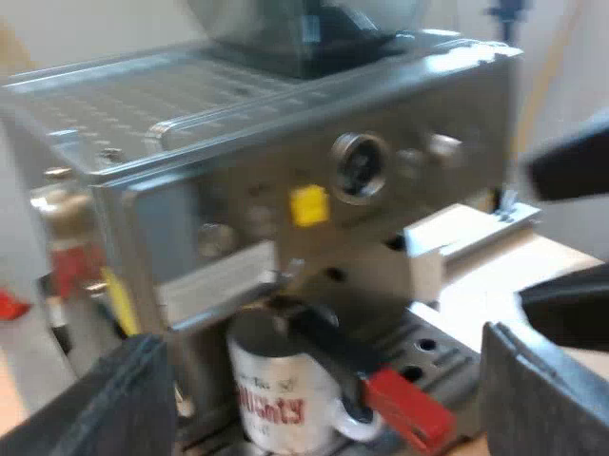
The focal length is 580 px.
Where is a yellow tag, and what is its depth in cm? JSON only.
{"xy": [309, 203], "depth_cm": 33.2}
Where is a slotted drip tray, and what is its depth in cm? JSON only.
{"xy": [433, 347], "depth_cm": 55.8}
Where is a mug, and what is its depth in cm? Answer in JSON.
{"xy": [276, 399], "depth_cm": 42.5}
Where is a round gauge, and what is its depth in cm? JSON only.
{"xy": [360, 166], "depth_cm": 35.0}
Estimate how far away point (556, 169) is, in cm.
27.2
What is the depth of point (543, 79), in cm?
137.6
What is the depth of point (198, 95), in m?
0.363
